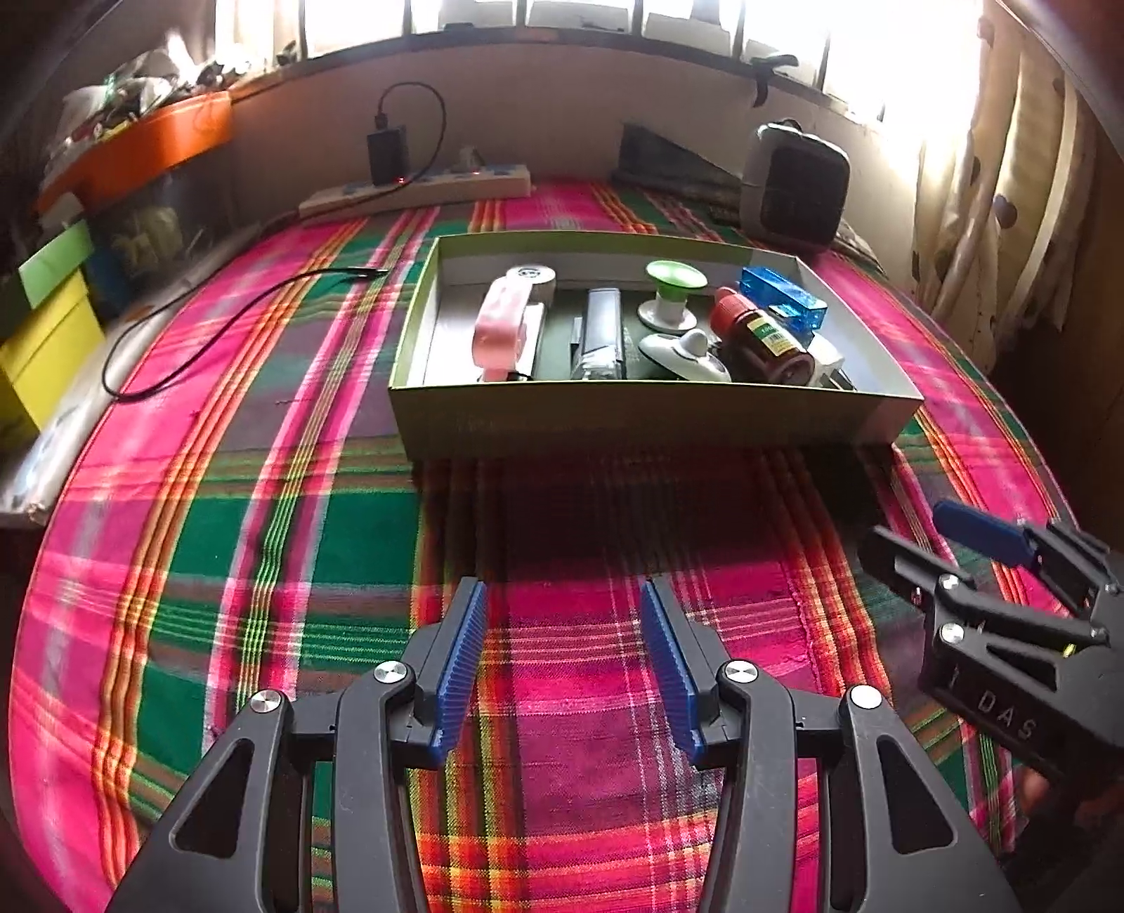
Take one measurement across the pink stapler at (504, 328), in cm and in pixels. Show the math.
Physical size ≈ 2.0 cm
Endpoints: (475, 325), (526, 331)
Apparent size = √((526 - 475)² + (331 - 325)²) = 51 px
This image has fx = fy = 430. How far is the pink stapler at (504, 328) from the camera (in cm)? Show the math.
Distance = focal length · physical size / apparent size = 430 · 2.0 / 51 = 16.9 cm
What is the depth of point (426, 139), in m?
0.39
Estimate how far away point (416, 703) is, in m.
0.07
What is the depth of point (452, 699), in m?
0.08
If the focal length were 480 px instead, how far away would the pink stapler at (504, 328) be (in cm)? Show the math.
Distance = focal length · physical size / apparent size = 480 · 2.0 / 51 = 18.8 cm
